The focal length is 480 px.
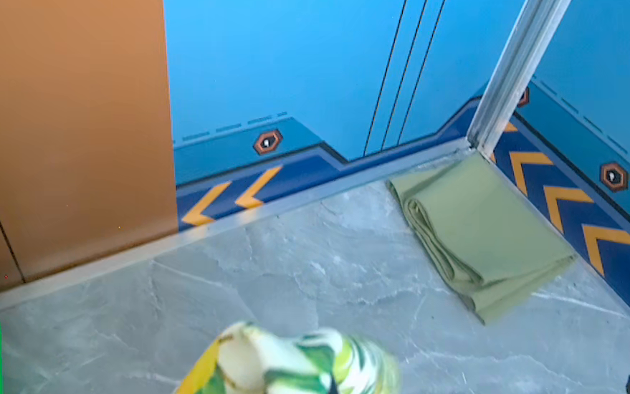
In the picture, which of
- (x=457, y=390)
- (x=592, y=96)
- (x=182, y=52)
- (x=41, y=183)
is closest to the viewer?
(x=182, y=52)

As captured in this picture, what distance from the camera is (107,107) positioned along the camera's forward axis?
513 millimetres

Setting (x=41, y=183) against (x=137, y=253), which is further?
(x=137, y=253)

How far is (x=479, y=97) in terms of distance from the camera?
88.4 cm

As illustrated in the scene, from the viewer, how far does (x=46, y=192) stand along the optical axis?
1.829 ft

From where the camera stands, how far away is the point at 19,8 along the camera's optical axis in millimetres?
393

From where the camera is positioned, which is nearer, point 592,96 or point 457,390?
point 457,390

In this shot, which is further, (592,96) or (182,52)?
(592,96)

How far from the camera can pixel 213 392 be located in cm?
10.9

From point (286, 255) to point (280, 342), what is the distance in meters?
0.611

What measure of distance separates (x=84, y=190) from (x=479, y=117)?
694mm

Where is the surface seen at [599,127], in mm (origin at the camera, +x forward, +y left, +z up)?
(749, -440, 104)

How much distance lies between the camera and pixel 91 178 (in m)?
0.574

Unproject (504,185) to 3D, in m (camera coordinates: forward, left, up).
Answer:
(0.881, -0.339, 0.026)

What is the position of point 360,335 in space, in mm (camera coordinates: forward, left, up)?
(657, -57, -160)

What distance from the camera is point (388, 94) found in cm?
74.5

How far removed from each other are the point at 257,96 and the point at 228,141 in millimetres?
74

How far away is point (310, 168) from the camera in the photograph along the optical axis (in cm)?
78.3

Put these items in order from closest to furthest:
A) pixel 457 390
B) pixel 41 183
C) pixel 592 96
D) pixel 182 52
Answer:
1. pixel 182 52
2. pixel 41 183
3. pixel 457 390
4. pixel 592 96

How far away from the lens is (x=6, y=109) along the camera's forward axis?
0.459 meters

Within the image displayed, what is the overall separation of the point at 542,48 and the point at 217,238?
1.946 ft

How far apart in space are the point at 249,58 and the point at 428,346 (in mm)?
412

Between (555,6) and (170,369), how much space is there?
725mm
